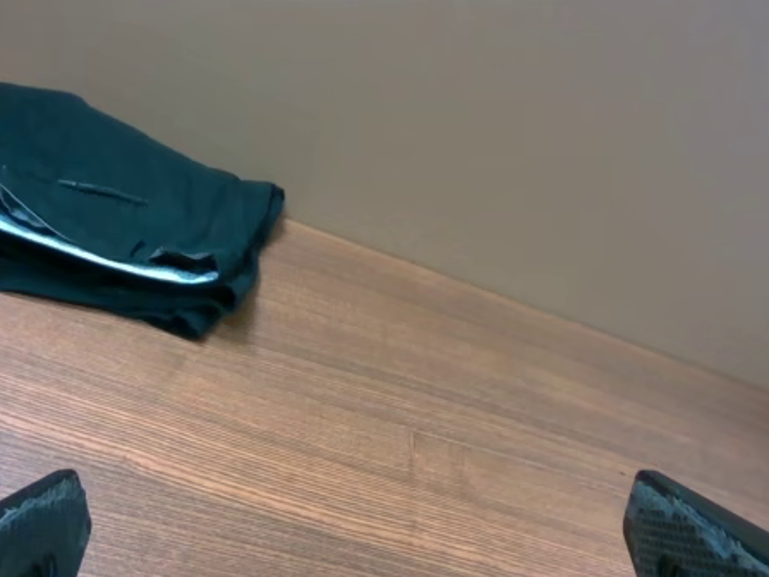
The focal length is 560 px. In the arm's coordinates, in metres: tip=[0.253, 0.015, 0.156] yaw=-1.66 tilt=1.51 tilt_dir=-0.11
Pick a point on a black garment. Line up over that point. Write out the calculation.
Black garment: at (26, 198)
Spot straight below the gripper: below the picture
Gap right in the picture ≈ -0.195 m
Gap up in the picture ≈ 0.289 m
Picture right, in the arm's axes = (cos(yaw), sin(yaw)) = (cos(-1.66), sin(-1.66)) = (-0.089, -0.996)
Picture up, in the arm's axes = (-sin(yaw), cos(yaw)) = (0.996, -0.089)
Move = gap right · picture right + gap up · picture up = -0.195 · (-0.089, -0.996) + 0.289 · (0.996, -0.089) = (0.305, 0.168) m
Target = tip + move = (0.253, 0.015) + (0.305, 0.168) = (0.558, 0.183) m
Length of the move = √(0.305² + 0.168²) = 0.348 m
Lined up before moving (within 0.02 m)? 0.348 ≥ 0.02, so no
